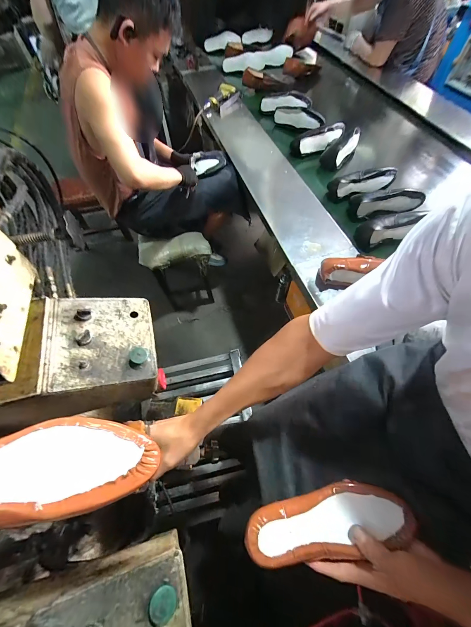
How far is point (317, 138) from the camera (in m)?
1.044
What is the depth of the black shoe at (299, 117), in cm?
115.0
